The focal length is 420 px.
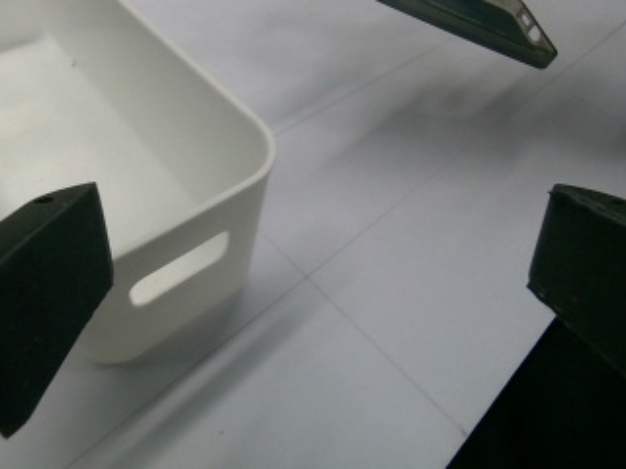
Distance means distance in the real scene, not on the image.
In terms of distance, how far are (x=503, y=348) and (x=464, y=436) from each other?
0.054m

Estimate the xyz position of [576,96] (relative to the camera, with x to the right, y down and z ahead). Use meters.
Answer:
(0.227, -0.119, 0.375)

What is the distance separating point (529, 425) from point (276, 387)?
0.125 metres

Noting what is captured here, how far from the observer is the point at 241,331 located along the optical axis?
20.6 centimetres

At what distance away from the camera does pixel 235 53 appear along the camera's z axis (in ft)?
1.094

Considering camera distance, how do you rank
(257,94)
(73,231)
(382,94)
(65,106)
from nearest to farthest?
1. (73,231)
2. (65,106)
3. (257,94)
4. (382,94)

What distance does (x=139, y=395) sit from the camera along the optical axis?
18.1 centimetres

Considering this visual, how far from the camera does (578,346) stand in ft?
0.777

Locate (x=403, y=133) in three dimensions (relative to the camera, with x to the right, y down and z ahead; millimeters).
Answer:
(66, -73, 310)

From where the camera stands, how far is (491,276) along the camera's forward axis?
0.251 metres

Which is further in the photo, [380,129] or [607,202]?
[380,129]

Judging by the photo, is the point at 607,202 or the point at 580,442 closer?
the point at 607,202

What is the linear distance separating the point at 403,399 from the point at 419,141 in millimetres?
183

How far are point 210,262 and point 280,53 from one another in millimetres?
238

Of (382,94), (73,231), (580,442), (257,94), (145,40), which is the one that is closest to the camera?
(73,231)

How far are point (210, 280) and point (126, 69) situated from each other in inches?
5.14

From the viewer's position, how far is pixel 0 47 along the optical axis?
11.28 inches

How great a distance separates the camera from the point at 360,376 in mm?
204

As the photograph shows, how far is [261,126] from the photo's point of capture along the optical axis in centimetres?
15.4

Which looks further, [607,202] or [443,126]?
[443,126]

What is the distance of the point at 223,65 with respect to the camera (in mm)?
323

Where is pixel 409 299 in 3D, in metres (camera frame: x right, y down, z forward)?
(0.052, 0.035, 0.232)
